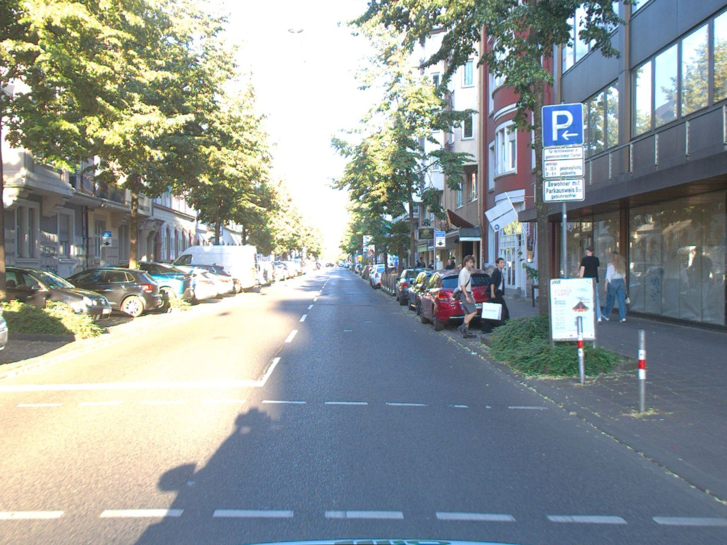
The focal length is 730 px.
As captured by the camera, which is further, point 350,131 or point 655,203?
point 350,131

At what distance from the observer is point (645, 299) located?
60.9 feet

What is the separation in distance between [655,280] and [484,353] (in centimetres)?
685

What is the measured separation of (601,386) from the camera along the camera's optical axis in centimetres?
953

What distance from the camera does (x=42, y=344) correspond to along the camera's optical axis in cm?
1468

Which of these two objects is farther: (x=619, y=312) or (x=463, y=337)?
(x=619, y=312)

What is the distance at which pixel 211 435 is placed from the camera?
22.2 ft

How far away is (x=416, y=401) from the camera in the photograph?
874 centimetres

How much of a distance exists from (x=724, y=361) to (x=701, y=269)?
17.1 feet

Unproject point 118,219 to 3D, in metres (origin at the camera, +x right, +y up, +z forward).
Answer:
(-13.14, 2.74, 39.12)

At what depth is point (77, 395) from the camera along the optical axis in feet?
29.3

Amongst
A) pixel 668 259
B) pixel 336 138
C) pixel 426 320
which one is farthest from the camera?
pixel 336 138

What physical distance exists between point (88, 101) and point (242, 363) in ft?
29.3

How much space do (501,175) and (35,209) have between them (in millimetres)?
19395

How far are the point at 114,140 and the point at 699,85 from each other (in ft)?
42.2

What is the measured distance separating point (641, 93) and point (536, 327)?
974 cm

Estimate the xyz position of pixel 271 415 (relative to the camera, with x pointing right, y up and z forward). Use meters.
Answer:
(-0.95, -1.41, 7.61)

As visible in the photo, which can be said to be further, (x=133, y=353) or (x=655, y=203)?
(x=655, y=203)

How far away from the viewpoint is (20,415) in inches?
306

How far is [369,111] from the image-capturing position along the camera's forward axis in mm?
36197

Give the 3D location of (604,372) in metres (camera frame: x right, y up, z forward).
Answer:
(3.45, -1.36, 10.54)

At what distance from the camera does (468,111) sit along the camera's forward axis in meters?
36.6

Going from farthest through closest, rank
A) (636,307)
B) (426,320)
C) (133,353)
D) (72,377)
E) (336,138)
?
(336,138) > (426,320) > (636,307) > (133,353) > (72,377)
